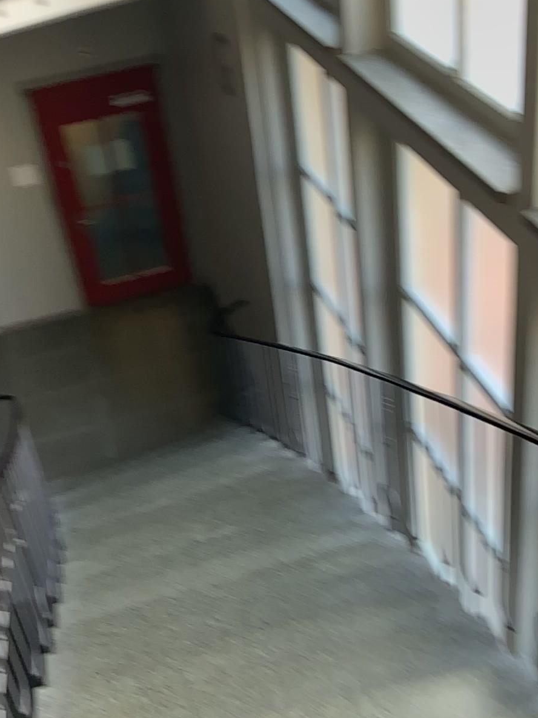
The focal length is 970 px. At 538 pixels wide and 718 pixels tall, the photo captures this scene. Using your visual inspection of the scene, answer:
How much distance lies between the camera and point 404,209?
451 centimetres

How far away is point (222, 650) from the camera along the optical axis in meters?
3.63

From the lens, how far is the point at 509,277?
3.66 metres

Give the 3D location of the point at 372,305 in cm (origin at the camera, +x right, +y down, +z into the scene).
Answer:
(53, -28, 500)

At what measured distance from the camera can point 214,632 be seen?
383 centimetres

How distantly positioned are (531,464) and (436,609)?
728 mm

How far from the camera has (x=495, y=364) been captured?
396 cm

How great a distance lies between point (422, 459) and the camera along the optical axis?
4.19m

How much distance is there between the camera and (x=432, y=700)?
2923 millimetres

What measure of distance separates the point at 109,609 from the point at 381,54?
2.68m

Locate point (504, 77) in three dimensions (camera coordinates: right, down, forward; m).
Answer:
(0.88, -1.05, 3.63)

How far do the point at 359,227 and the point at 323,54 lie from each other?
2.89ft

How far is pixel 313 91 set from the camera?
4.89m

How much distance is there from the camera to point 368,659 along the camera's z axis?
3.31 meters

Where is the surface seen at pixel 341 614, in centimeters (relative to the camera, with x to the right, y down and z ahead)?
(28, 99, 379)
